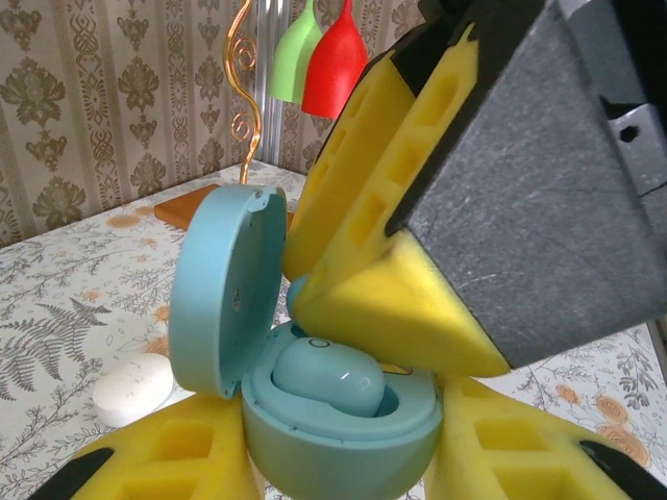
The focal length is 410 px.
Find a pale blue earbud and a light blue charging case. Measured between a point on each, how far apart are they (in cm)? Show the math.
Pale blue earbud: pixel (327, 376), depth: about 7.1 cm
Light blue charging case: pixel (344, 443), depth: about 6.2 cm
Offset across the image: about 0.8 cm
Depth offset = 7.1 - 6.2 = 0.9 cm
Total distance = sqrt(offset across the image^2 + depth offset^2) = sqrt(0.8^2 + 0.9^2) = 1.2 cm
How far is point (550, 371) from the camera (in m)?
0.410
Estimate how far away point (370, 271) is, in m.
0.061
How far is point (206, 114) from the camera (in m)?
0.708
